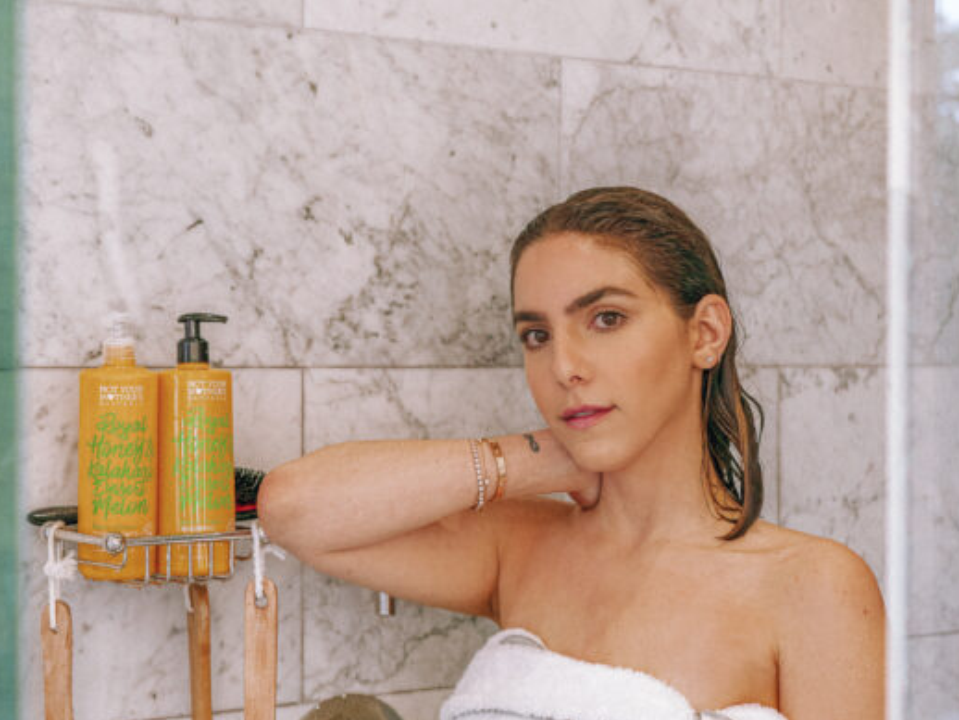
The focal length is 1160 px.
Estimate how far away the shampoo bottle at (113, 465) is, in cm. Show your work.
Edge pixels: (118, 314), (118, 582)
Real span ≈ 25.7 cm
Span in pixels = 582 - 314 = 268 px
Depth = focal length × real span / span in pixels = 1160 × 25.7 / 268 = 111.2 cm
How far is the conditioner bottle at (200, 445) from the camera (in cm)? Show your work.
Edge pixels: (200, 312), (195, 578)
Real span ≈ 26.0 cm
Span in pixels = √((200 - 195)² + (578 - 312)²) = 266 px
Depth = focal length × real span / span in pixels = 1160 × 26.0 / 266 = 113.4 cm
